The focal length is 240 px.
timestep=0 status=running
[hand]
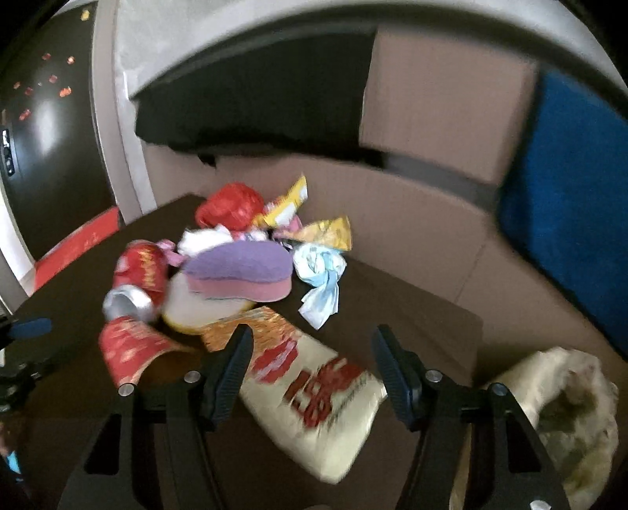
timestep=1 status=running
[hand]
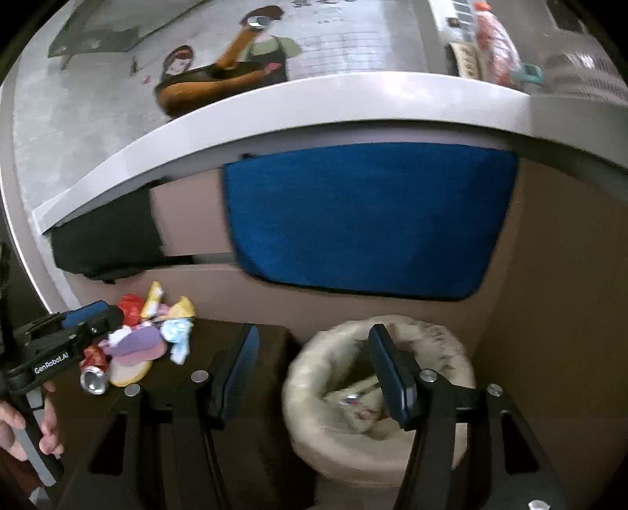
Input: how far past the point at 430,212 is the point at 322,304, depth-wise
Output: About 11.5 centimetres
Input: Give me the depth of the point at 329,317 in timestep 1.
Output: About 39.0 centimetres
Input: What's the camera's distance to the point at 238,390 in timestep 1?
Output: About 8.0 centimetres
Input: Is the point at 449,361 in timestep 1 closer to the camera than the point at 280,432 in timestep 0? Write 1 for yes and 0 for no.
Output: 0
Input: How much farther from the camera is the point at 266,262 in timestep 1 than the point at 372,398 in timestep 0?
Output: 21.5 centimetres
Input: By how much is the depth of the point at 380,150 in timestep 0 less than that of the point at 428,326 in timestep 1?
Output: 8.7 centimetres
